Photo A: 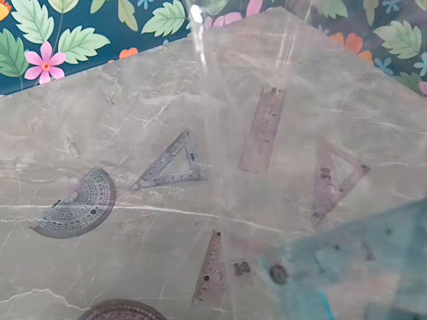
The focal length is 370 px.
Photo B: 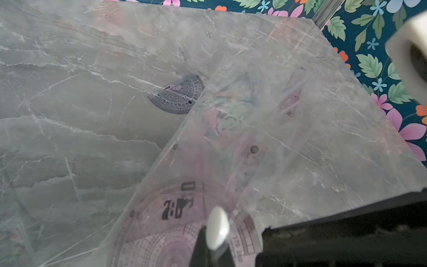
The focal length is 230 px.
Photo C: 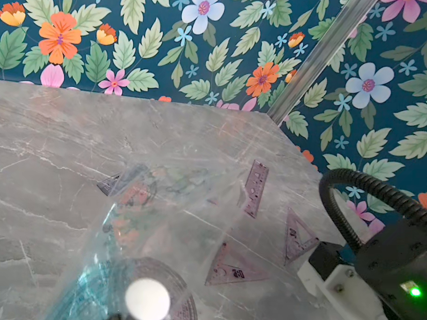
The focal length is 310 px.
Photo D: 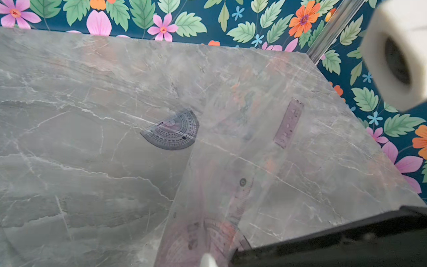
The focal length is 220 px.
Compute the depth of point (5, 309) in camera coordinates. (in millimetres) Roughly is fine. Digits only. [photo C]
243
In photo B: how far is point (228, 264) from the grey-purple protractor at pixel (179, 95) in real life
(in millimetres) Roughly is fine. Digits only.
307
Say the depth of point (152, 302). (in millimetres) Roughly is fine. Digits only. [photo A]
309
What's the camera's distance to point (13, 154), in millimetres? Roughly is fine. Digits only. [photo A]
410
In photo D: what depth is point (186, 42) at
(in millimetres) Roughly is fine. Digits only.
529
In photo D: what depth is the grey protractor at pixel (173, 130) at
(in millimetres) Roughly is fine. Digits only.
343
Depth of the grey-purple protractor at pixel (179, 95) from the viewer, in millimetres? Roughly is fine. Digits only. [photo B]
363
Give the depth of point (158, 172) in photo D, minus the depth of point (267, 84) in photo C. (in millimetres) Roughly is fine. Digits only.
-534
